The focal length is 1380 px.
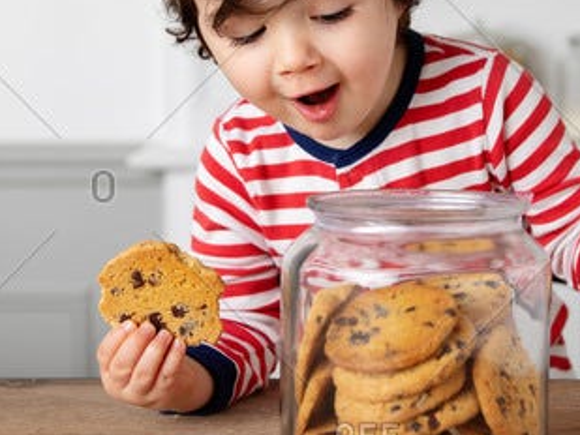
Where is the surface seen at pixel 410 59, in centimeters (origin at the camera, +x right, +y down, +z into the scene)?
(11, -15, 127)

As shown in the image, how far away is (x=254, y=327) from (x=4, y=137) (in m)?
1.51

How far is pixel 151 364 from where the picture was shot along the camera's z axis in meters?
0.94

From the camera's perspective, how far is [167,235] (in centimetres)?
251

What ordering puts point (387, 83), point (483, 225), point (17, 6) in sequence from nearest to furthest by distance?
point (483, 225) → point (387, 83) → point (17, 6)

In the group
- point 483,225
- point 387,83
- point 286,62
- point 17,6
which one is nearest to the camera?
point 483,225

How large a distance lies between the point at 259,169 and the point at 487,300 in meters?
0.50

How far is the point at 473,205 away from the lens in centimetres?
84

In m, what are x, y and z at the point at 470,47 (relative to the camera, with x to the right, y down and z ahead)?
(0.17, -0.16, 1.30)

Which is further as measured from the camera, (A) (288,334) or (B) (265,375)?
(B) (265,375)

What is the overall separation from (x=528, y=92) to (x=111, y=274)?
20.2 inches

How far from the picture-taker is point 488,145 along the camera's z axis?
125cm

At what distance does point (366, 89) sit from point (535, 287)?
0.26 m

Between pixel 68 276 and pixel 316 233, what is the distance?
6.10 ft

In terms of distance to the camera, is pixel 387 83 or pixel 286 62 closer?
pixel 286 62

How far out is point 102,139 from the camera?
8.52 feet

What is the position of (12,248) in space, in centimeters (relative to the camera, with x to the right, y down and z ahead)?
(-52, 6, 263)

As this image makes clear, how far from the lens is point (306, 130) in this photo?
112 cm

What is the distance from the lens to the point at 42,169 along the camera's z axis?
2603 millimetres

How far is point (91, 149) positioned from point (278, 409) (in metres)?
1.62

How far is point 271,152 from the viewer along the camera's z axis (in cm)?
126

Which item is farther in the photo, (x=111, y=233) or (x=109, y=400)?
(x=111, y=233)

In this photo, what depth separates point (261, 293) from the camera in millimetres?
1231
